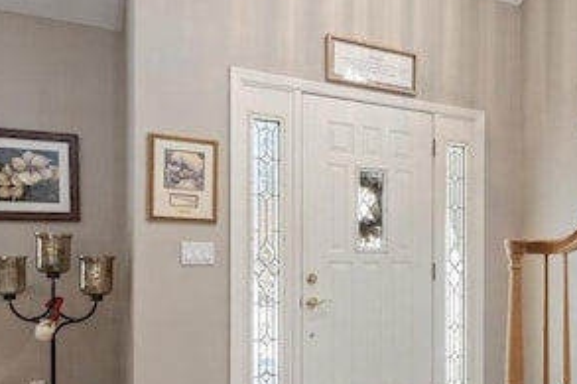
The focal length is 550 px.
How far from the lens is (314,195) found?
323 cm

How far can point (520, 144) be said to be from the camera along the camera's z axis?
3876 millimetres

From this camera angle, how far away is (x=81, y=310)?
3.49 meters

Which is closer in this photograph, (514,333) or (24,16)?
(514,333)

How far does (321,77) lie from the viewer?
333cm

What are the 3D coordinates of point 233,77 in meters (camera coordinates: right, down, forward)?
(-0.27, -0.59, 3.12)

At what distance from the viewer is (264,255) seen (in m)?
3.13

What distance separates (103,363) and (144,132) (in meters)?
1.53

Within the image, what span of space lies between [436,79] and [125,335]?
2502 millimetres

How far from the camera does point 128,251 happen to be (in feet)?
10.2

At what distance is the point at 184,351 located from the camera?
2.86 m

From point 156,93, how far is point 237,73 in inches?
17.5

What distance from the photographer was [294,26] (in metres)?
3.30

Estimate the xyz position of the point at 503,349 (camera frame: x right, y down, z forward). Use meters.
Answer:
(1.51, 1.11, 3.62)

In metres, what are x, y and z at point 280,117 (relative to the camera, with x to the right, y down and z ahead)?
(-0.02, -0.40, 3.22)

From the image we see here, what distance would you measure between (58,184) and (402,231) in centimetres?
212

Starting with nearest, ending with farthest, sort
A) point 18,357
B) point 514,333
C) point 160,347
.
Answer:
point 514,333
point 160,347
point 18,357

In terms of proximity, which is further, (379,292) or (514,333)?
(379,292)

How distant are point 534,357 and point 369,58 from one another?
2.29 metres

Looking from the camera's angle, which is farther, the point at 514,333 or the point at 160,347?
the point at 160,347

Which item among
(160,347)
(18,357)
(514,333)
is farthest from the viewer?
(18,357)

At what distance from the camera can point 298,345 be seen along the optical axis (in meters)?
3.10

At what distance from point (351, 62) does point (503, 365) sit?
2.28 metres
